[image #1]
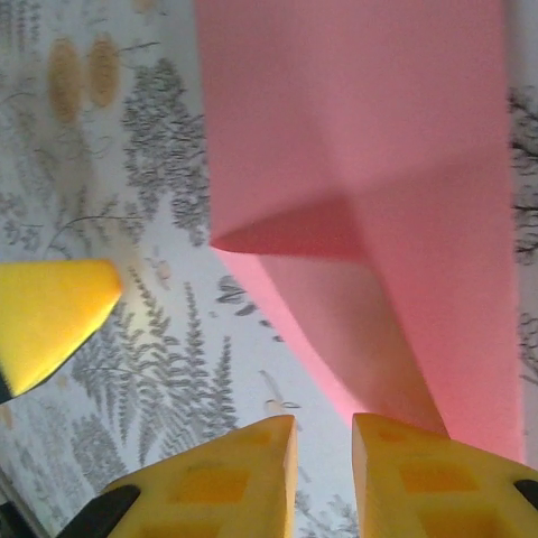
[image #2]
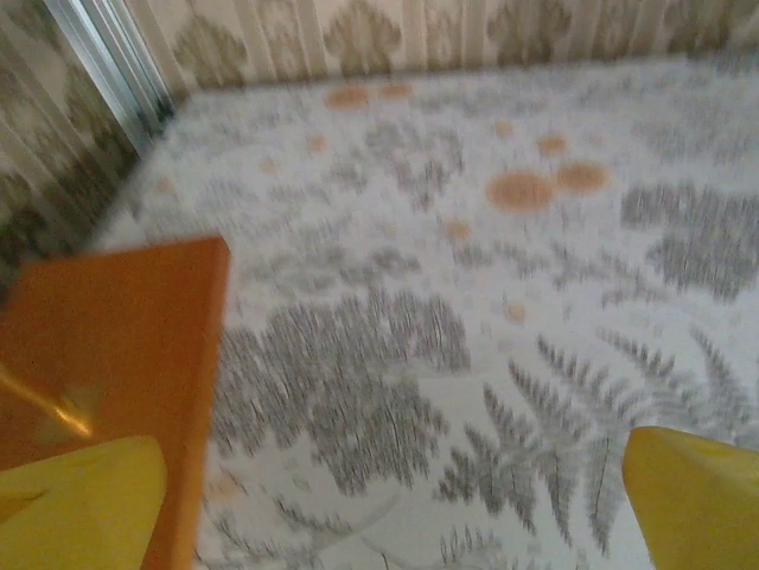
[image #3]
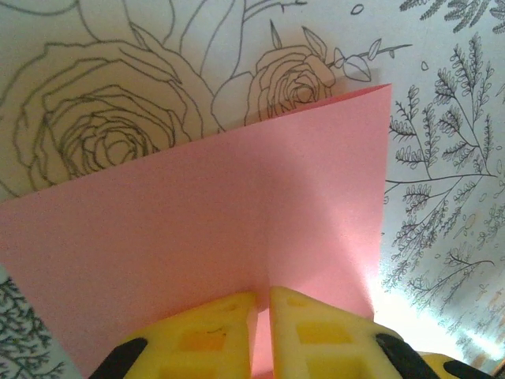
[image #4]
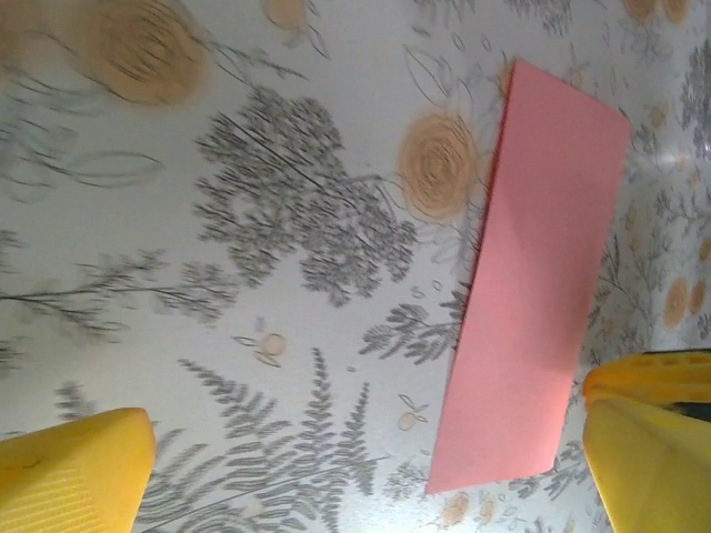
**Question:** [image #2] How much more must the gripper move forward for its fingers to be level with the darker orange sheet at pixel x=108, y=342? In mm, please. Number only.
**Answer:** 135

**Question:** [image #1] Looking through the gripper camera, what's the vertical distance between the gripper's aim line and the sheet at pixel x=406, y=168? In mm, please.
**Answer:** up by 50

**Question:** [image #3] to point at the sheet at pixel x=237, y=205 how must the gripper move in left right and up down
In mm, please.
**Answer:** left by 6 / up by 36

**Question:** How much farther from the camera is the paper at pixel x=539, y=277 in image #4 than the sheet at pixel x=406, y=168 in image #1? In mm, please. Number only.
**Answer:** 115

